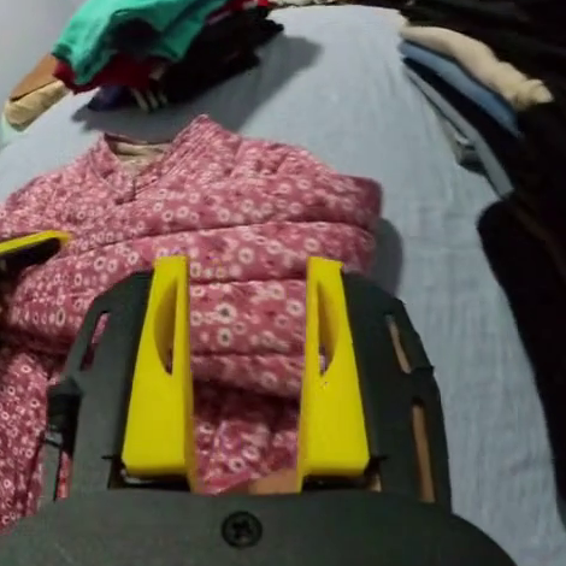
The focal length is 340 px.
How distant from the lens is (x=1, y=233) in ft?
0.990

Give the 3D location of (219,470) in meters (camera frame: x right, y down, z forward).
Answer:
(-0.038, 0.118, 0.191)

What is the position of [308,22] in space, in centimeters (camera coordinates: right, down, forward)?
(6.3, -52.5, 56.3)

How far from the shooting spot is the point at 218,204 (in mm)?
237

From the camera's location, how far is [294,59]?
19.02 inches

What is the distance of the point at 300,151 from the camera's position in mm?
300

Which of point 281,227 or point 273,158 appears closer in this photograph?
point 281,227

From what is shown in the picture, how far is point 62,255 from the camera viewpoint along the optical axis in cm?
24.2

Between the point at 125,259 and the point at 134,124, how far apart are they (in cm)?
34.5

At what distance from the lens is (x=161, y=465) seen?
0.059 m

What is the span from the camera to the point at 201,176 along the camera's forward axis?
0.325 metres

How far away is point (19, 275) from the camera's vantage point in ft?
0.800

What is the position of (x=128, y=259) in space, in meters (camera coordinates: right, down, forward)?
(-0.111, -0.017, 0.225)

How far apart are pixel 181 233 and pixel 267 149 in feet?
0.456

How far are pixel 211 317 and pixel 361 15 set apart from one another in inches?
27.97

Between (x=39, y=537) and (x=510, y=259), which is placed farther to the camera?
(x=510, y=259)

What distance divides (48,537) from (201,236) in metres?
0.204

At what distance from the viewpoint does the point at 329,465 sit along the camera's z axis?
63 millimetres

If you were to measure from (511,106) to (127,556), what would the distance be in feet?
1.147

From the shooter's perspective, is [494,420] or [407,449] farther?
[494,420]

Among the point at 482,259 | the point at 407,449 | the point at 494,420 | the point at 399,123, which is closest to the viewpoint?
the point at 407,449

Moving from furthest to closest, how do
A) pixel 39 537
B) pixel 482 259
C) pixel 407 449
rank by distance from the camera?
pixel 482 259 → pixel 407 449 → pixel 39 537

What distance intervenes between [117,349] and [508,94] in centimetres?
32.5
